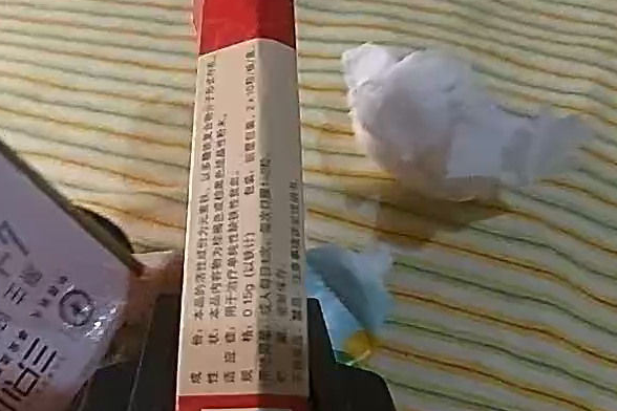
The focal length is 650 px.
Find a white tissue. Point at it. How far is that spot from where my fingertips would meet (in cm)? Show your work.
Where the fingertips would meet: at (231, 321), depth ~ 12.9 cm
White tissue: at (423, 117), depth ~ 17.7 cm
Ahead = object depth - fingertip depth = 17.7 - 12.9 = 4.8 cm
Right of the fingertips ~ 5.5 cm
Down from the fingertips ~ -4.4 cm
Total distance = sqrt(ahead**2 + right**2 + down**2) = sqrt(4.8**2 + 5.5**2 + (-4.4)**2) = 8.5 cm
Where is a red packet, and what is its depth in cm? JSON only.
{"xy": [242, 377], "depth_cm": 8.2}
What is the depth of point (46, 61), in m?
0.273
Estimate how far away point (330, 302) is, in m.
0.173
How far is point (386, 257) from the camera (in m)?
0.182
